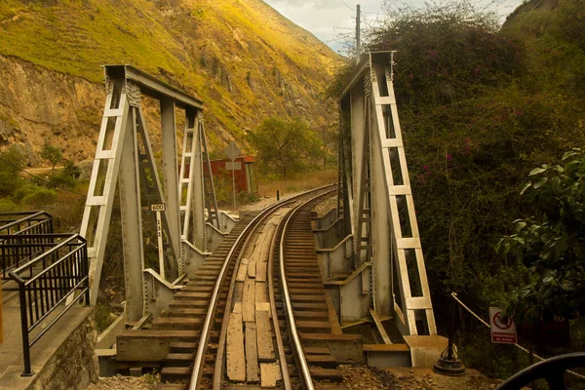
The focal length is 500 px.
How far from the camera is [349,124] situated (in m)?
15.2

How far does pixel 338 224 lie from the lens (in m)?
16.5

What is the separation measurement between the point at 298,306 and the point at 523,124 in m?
6.36

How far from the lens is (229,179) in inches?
1105

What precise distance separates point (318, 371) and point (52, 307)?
2.78 m

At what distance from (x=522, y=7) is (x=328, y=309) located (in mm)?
28539

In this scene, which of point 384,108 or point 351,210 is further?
point 351,210

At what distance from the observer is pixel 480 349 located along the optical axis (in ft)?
28.5

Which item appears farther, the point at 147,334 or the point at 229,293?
the point at 229,293

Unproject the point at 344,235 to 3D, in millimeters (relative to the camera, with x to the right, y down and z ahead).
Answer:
(1603, 1243, 15344)

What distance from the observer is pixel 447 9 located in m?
14.9

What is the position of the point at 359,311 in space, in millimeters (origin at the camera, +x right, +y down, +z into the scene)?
(1261, 2200, 9430)

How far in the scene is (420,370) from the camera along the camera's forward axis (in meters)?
5.75

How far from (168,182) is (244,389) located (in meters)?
7.32

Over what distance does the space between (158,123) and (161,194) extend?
43.4 metres

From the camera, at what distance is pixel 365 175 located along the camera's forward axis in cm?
1092

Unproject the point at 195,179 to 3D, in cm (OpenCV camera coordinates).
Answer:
(-272, -42, 1398)

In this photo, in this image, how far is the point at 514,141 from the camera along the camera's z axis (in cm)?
1034

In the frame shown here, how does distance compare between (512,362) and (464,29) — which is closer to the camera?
(512,362)

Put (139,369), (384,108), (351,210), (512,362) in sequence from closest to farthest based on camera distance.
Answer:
(139,369) → (512,362) → (384,108) → (351,210)

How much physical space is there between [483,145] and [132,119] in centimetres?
720

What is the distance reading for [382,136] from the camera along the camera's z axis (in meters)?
8.02

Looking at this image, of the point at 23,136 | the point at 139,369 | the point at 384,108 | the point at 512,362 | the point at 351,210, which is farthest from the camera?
the point at 23,136
